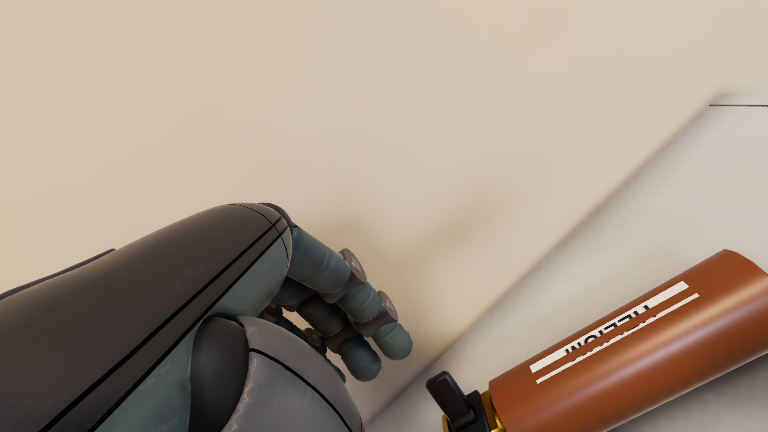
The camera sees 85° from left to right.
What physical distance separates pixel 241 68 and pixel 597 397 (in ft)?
0.800

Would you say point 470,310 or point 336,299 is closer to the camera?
point 336,299

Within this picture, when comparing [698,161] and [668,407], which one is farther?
[698,161]

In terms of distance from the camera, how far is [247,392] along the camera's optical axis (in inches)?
3.13

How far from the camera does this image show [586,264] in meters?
0.293

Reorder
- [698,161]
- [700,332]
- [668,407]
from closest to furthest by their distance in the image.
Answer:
[700,332], [668,407], [698,161]

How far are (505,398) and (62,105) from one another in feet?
0.881

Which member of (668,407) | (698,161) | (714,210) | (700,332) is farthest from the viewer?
(698,161)

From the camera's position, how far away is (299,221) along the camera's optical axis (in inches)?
10.51

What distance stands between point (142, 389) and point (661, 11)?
0.373 m

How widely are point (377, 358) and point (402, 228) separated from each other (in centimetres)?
9.9

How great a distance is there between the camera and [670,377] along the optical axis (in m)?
0.181

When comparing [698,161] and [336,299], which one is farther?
[698,161]

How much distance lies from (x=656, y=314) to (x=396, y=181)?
159mm

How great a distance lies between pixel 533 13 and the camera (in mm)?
275

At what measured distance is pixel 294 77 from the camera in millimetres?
245

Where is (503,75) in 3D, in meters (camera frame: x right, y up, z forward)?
(0.079, 0.093, 0.280)

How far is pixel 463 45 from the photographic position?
0.877ft

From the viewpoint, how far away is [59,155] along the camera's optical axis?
0.223m

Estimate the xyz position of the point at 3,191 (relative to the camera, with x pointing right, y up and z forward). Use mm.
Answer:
(-198, 13, 220)

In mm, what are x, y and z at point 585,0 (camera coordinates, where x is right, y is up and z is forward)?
(134, 144, 282)

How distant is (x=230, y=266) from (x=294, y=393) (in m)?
0.033

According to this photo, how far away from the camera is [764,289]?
172mm
